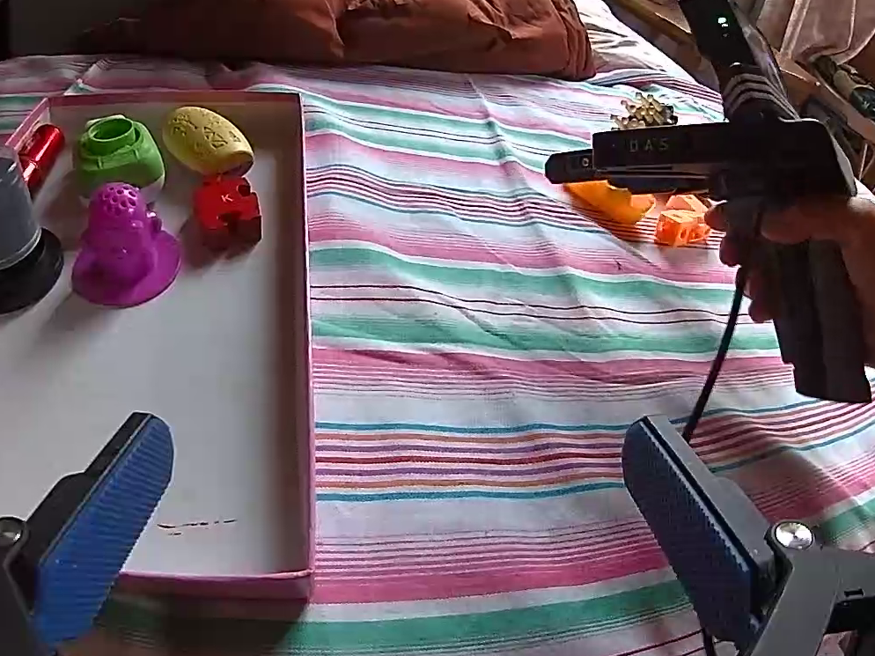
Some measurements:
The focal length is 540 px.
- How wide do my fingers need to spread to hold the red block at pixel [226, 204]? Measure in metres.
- 0.03m
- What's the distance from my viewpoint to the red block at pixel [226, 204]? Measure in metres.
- 0.27m
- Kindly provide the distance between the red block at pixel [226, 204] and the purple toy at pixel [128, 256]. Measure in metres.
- 0.06m
